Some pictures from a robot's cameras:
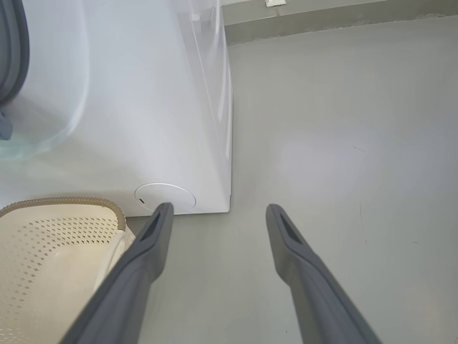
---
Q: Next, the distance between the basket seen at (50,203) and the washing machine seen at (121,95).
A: 266 mm
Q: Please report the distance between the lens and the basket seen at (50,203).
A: 377 mm
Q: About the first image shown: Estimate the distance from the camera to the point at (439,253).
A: 354 mm
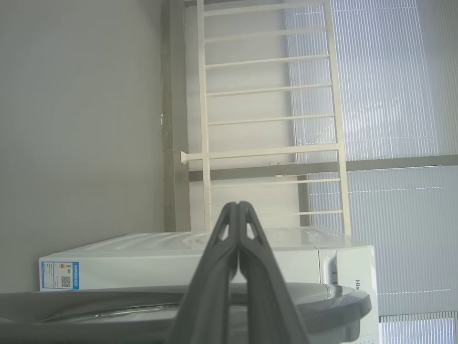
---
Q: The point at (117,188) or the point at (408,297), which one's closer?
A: The point at (117,188)
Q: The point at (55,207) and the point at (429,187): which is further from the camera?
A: The point at (429,187)
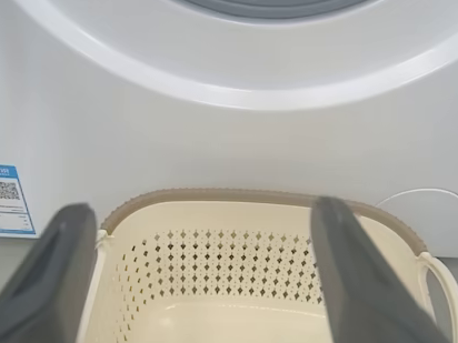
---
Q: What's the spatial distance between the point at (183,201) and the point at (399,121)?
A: 196 mm
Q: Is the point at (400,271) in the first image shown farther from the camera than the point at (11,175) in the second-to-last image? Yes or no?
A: No
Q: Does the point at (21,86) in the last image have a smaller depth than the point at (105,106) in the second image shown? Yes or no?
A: Yes
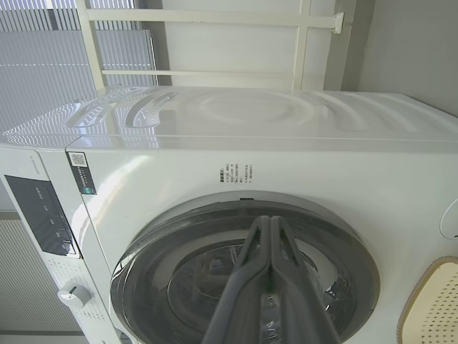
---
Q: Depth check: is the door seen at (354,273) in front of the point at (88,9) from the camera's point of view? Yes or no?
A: Yes
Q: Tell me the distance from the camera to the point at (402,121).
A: 437 mm
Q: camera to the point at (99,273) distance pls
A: 476 mm
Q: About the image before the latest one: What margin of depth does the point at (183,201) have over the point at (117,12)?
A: 86 mm
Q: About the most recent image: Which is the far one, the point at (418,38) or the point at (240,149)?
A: The point at (418,38)
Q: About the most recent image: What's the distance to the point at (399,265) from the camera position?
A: 432 mm
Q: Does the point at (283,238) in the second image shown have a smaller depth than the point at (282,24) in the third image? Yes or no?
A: No
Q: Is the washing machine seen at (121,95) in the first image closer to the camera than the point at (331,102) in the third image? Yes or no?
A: Yes
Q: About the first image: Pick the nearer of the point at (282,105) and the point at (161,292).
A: The point at (161,292)
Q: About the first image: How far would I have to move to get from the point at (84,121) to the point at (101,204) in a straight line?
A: 144 mm
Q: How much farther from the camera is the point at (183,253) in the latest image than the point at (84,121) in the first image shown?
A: 133 mm
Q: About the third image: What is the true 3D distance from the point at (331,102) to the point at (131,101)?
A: 162 mm
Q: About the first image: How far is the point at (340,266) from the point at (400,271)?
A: 80 mm
